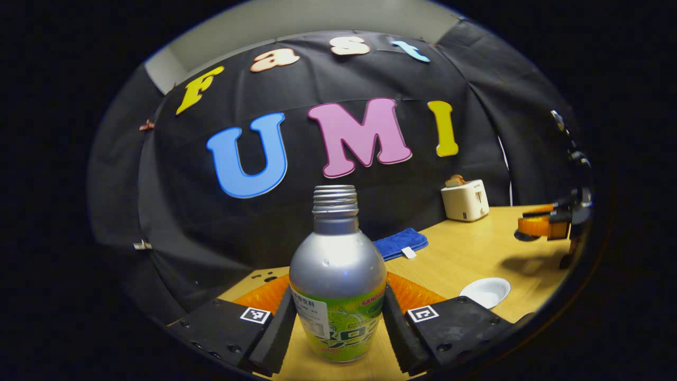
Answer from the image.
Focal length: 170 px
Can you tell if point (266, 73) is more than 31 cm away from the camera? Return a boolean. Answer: true
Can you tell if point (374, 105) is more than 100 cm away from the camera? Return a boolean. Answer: false
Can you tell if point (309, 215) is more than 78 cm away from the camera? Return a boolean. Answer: false
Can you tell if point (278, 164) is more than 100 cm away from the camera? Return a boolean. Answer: false
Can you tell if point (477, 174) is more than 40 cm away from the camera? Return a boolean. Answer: true
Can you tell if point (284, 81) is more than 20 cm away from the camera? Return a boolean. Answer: true
